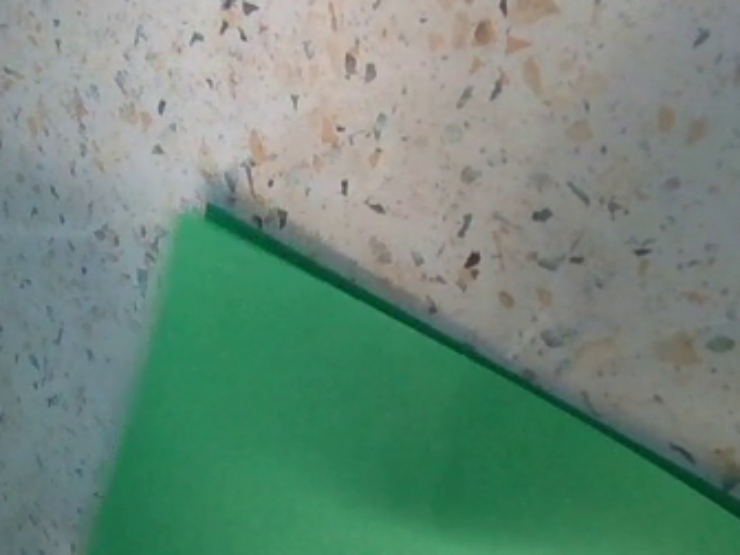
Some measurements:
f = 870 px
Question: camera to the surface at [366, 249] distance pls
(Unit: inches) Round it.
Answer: 4in.

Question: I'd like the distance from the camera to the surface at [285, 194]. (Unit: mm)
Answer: Roughly 117mm.

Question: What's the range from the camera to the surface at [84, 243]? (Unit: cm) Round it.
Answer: 15cm.

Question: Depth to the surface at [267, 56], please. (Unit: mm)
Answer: The depth is 115mm.

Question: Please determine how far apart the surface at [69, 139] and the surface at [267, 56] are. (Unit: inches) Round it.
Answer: 2in

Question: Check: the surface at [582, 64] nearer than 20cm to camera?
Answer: Yes.

